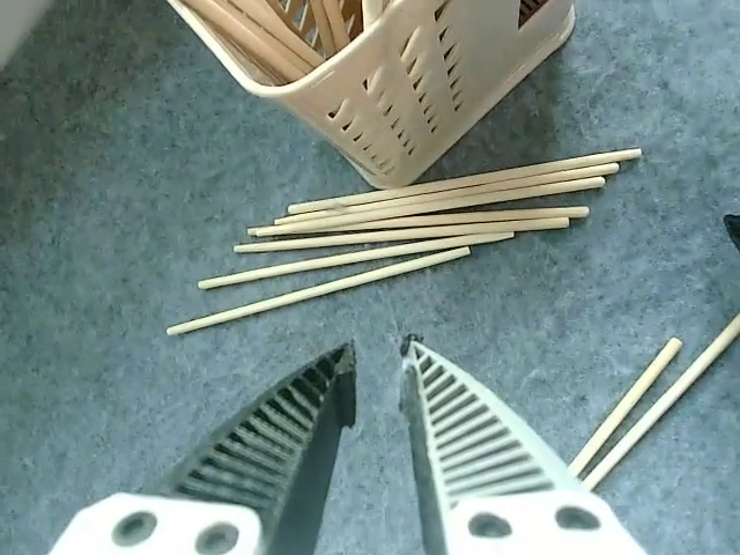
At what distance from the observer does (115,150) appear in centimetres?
35.4

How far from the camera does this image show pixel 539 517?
75 millimetres

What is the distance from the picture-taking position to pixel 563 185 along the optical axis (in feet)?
0.90

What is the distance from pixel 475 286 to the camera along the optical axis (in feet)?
0.94

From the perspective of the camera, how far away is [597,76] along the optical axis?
10.93 inches

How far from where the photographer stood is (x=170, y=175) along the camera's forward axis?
0.34m

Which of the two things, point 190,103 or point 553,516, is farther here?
point 190,103

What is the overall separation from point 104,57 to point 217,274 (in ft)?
0.58

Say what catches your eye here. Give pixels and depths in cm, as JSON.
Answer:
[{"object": "basket", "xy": [393, 81], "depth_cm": 18.7}]

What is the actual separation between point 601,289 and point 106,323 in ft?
1.00

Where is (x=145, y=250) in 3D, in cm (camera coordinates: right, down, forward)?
(-14.7, -1.7, 34.3)

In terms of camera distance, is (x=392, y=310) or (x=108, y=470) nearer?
(x=392, y=310)

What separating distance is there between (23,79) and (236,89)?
17.3 centimetres

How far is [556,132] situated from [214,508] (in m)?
0.26

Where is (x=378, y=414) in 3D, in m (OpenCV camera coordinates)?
(0.005, 0.079, 0.298)

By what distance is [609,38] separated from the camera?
0.28 metres

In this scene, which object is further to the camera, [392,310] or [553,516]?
[392,310]

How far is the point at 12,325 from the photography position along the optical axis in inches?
14.49
